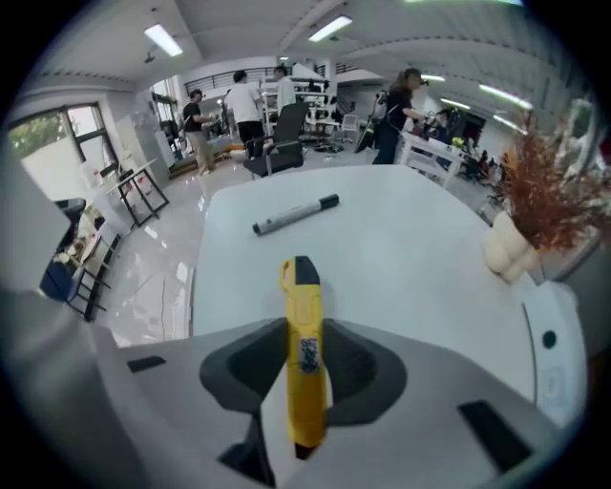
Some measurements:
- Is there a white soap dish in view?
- no
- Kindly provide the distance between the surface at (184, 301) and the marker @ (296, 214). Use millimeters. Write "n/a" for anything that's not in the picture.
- ~1225 millimeters
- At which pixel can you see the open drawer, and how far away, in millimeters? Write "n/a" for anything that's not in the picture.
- n/a
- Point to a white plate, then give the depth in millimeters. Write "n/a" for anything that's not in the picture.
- n/a
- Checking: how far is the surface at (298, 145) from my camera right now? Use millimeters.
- 1202 millimeters.
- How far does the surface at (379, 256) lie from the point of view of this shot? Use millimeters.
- 164 millimeters from the camera.
